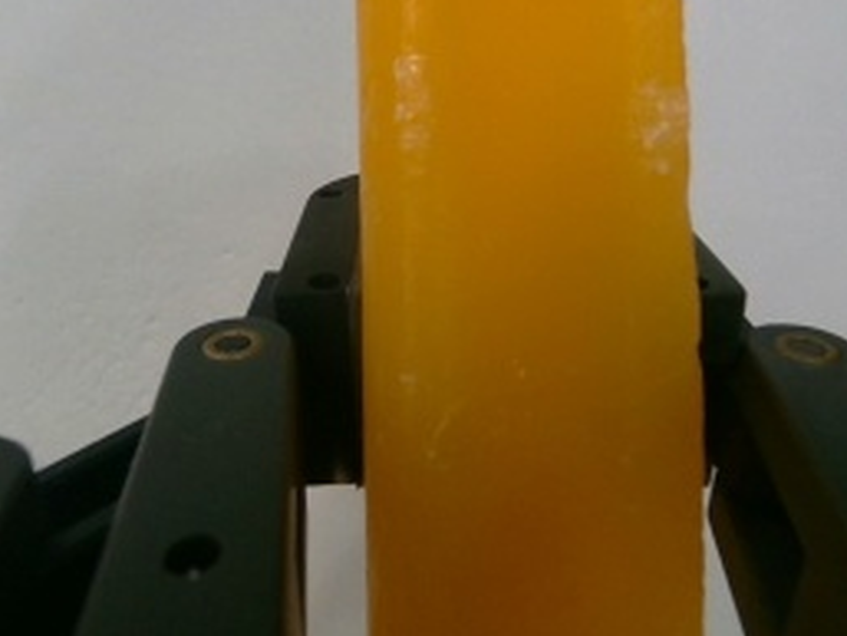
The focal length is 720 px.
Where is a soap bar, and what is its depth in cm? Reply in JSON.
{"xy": [535, 393], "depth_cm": 7.2}
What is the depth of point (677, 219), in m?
0.073
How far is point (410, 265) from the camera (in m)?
0.073
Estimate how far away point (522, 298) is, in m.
0.072
